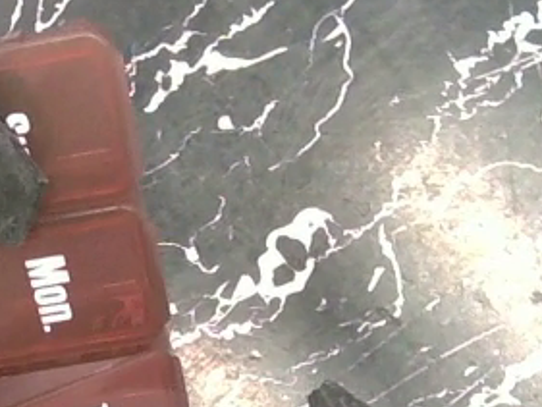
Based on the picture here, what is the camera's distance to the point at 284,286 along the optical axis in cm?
32.5

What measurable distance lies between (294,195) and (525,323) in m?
0.104

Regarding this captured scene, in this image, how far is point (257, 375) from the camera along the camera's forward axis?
0.323 m

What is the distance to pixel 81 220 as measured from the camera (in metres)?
0.125

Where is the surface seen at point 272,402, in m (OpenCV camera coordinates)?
(0.001, 0.085, 0.322)

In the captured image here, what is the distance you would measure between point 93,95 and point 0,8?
0.262 m

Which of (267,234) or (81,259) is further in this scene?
(267,234)

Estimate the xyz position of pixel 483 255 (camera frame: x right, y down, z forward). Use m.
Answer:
(0.083, 0.022, 0.315)

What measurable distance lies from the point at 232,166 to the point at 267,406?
104 mm

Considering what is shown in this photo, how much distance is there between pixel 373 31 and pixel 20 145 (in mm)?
232

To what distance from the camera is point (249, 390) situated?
0.323m

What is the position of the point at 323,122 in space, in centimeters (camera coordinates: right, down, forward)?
(2.0, -3.3, 32.8)

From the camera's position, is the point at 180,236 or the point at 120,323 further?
the point at 180,236

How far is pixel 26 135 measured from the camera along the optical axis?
0.389ft

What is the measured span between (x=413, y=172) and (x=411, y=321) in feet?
0.197

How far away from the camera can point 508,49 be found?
0.320 m

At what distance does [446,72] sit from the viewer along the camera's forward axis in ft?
1.059

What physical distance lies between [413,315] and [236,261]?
0.251 ft

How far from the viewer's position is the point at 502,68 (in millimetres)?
320

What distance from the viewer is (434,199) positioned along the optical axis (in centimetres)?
31.9
